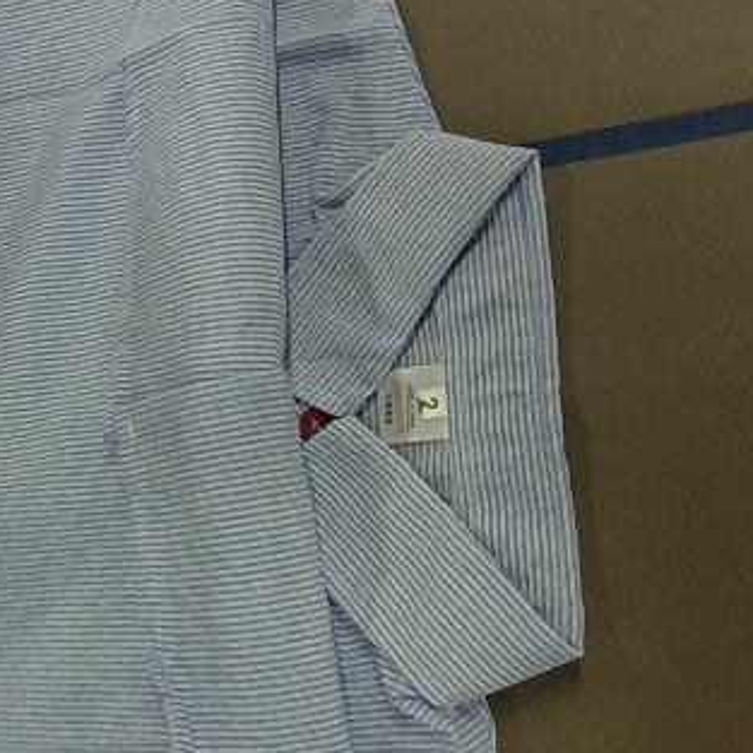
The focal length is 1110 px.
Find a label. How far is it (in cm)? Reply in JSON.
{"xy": [414, 393], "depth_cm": 37.0}
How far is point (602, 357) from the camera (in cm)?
35.2
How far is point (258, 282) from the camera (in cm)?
39.3
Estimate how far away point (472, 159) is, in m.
0.374
